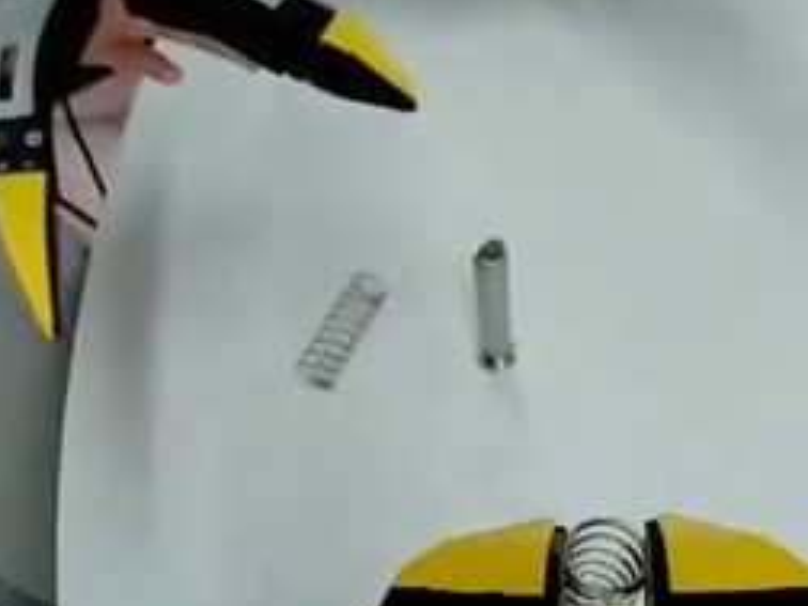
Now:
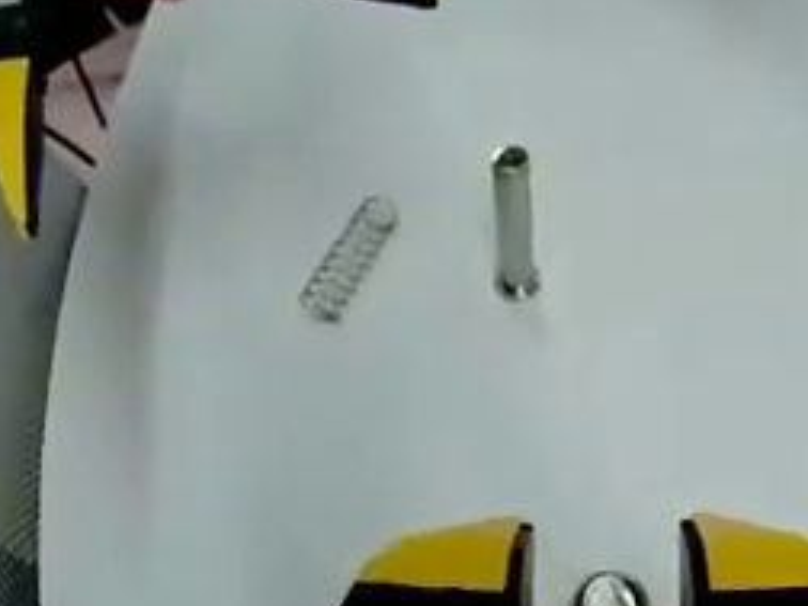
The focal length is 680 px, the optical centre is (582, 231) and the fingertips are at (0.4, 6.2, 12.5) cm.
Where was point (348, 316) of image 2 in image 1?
[341, 383]
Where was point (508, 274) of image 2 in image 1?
[488, 348]
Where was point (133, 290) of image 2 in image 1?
[135, 355]
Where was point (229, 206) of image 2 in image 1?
[224, 276]
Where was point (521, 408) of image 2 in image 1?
[499, 469]
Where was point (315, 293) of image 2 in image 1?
[310, 362]
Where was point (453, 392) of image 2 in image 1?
[438, 455]
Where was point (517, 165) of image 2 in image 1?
[496, 258]
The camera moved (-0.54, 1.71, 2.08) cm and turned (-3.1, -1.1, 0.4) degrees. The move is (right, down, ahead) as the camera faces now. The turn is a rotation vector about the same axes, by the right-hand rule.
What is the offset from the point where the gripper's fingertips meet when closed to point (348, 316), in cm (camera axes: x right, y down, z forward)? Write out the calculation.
Same point in image 1: (341, 383)
Lens distortion: too large to triangulate
Estimated depth ~ 23.1 cm
Right of the camera ~ -8.3 cm
Down from the camera ~ 3.0 cm
From the fingertips = (right, down, depth) - fingertips = (-8.3, 3.0, 23.1) - (0.4, 6.2, 12.5) = (-8.7, -3.2, 10.6) cm
Between the fingers? no
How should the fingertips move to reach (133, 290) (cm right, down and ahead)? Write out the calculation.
Same point in image 1: (135, 355)
Lens distortion: too large to triangulate
Estimated depth ~ 23.1 cm
Right of the camera ~ -18.2 cm
Down from the camera ~ 2.4 cm
From the fingertips = (right, down, depth) - fingertips = (-18.2, 2.4, 23.1) - (0.4, 6.2, 12.5) = (-18.6, -3.8, 10.6) cm
Between the fingers? no
